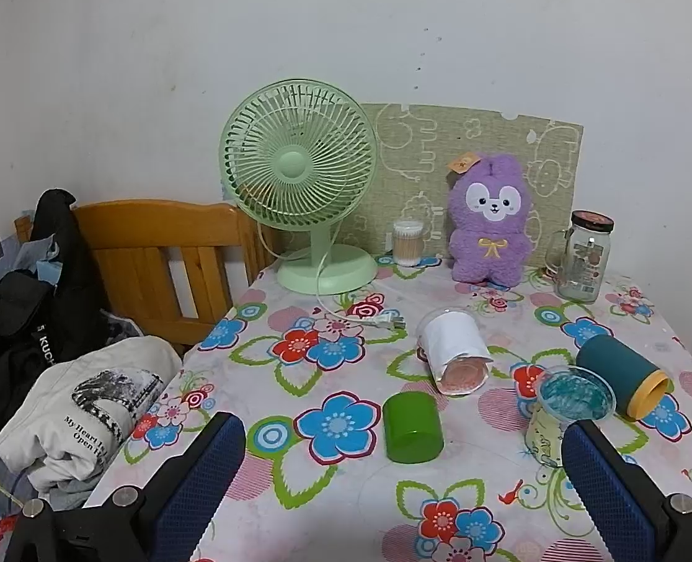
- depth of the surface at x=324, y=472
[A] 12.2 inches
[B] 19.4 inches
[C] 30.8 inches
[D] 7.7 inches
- [A] 12.2 inches
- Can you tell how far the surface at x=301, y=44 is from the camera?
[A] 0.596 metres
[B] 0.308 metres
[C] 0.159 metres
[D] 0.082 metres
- [A] 0.596 metres
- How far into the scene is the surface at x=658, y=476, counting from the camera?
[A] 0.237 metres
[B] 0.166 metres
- [A] 0.237 metres
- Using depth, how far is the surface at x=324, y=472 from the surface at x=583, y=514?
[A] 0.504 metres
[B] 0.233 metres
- [B] 0.233 metres
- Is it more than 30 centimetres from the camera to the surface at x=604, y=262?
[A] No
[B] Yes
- [B] Yes
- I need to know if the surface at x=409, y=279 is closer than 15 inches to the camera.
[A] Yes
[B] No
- [B] No
